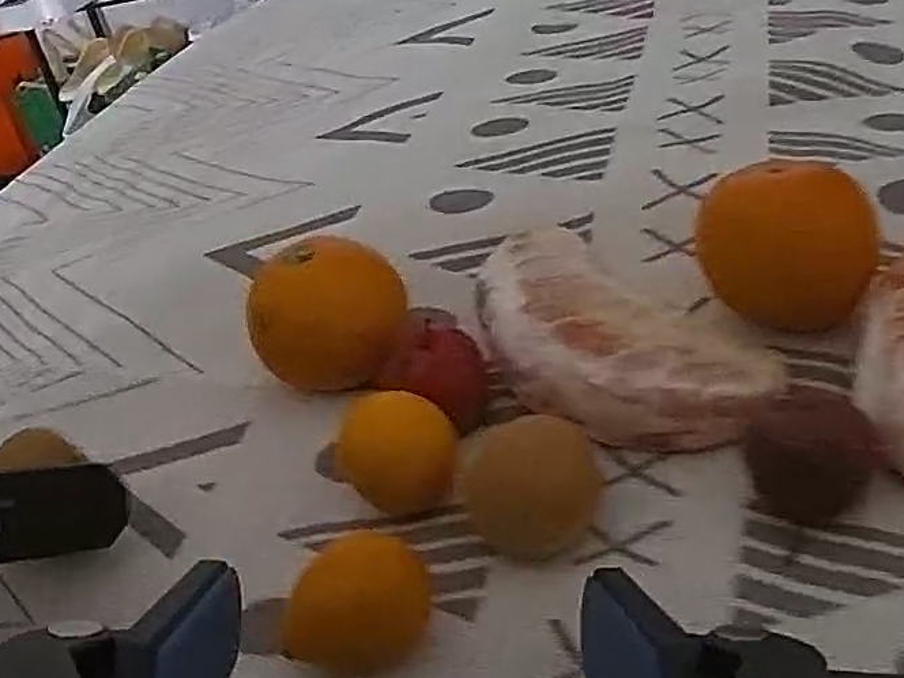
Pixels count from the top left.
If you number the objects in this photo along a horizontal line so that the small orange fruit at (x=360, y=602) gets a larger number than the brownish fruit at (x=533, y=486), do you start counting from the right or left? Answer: Right
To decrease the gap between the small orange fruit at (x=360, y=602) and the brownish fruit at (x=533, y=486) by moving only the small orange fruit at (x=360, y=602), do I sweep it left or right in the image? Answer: Right
